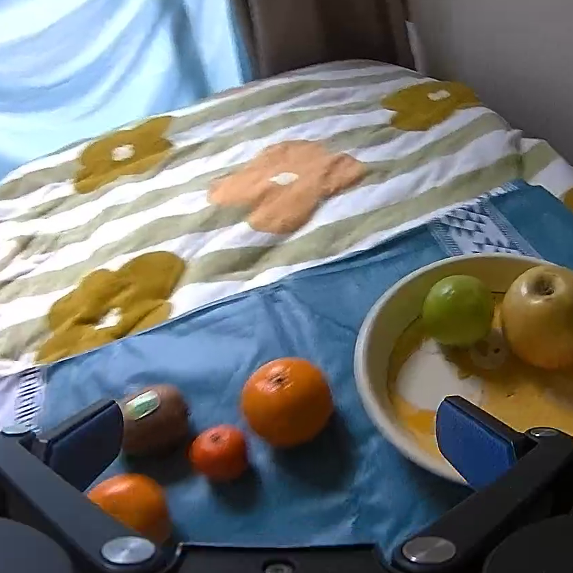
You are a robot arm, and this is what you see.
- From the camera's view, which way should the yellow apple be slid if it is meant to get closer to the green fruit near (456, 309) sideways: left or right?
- left
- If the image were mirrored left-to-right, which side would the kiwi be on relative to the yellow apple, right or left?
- right
